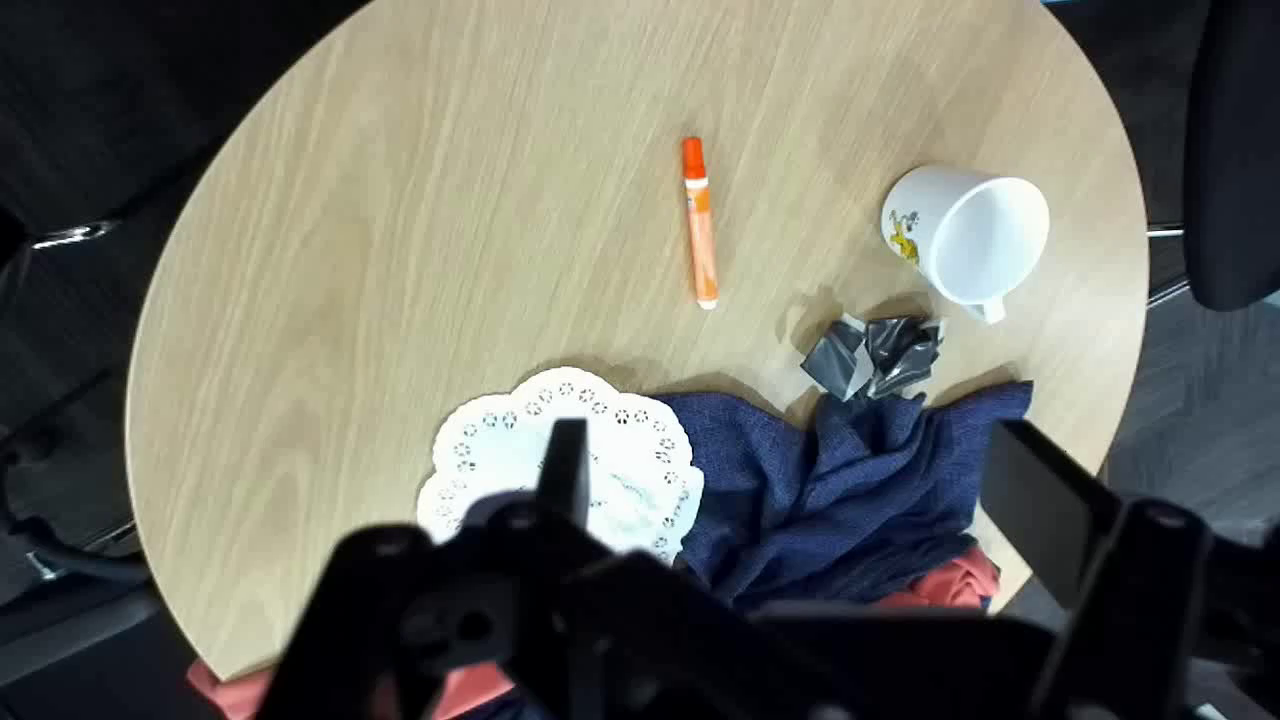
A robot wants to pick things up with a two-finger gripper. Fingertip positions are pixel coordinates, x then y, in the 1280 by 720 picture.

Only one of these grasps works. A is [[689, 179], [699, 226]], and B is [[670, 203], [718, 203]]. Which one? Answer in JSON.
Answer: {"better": "B", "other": "too_narrow"}

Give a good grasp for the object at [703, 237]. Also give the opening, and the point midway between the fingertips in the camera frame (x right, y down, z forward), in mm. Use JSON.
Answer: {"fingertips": [[673, 230], [718, 219]], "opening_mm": 36, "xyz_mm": [38, -104, 551]}

